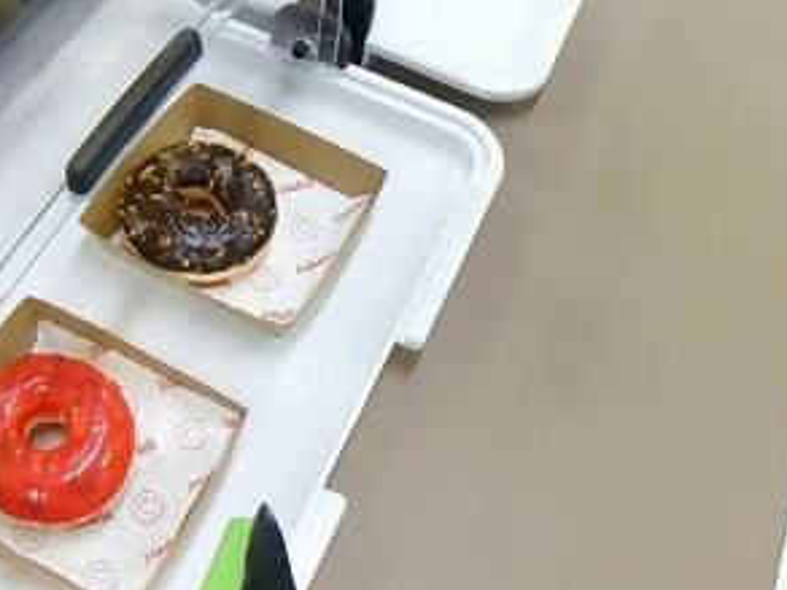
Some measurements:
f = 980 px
Input: If the camera pans left, will the chocolate donut at (195, 211) drift toward the middle of the frame?
Output: Yes
Input: To touch the red-glazed donut at (66, 483) and then the chocolate donut at (195, 211), should the gripper travel to the left or right?
Output: Right
